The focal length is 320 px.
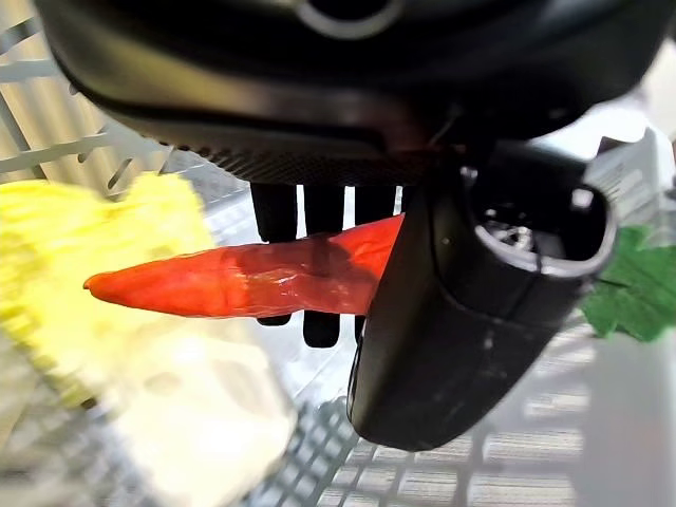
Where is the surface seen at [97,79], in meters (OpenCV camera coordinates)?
(-0.037, -0.027, 0.045)

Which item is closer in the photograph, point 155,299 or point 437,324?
point 437,324

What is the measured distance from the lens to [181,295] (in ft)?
0.41

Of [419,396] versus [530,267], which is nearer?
[530,267]

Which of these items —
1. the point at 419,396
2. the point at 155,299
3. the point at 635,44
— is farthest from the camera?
the point at 155,299

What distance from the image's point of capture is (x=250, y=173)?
0.08 meters

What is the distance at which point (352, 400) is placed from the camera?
0.09 meters

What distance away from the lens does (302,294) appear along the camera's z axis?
0.11 m

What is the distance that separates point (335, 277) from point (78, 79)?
0.08 metres

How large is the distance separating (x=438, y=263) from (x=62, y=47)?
0.06 m

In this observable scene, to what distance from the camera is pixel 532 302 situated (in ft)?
0.16

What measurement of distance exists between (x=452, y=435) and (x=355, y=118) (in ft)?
0.23

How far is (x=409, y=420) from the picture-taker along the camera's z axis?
0.233 ft

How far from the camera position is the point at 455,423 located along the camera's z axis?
0.07 meters

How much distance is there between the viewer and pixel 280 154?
6.4cm

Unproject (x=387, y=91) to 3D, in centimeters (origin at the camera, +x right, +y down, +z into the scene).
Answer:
(0.5, -2.4, 4.4)

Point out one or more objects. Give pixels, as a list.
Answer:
- orange carrot (243, 280)
- yellow-and-white leafy vegetable (96, 237)

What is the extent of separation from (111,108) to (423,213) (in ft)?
0.17
